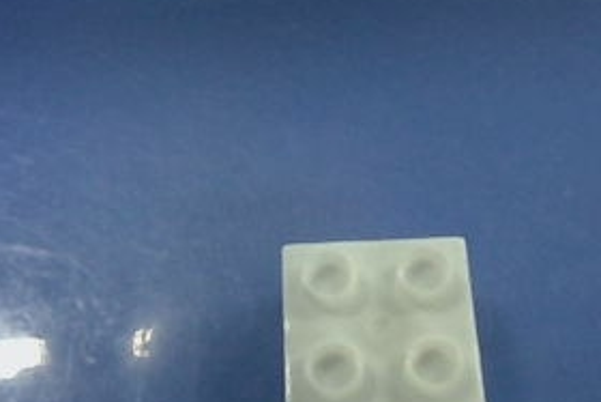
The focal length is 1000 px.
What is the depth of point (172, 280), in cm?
19.2
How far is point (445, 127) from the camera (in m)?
0.209
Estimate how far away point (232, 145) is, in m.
0.207
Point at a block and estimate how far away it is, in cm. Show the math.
Pixel: (380, 342)
Edges: (286, 337), (472, 326)
Span in pixels = √((472 − 286)² + (337 − 326)²) = 186 px
True span ≈ 3.1 cm
Distance from the camera = focal length × true span ÷ span in pixels = 1000 × 3.1 ÷ 186 = 16.7 cm
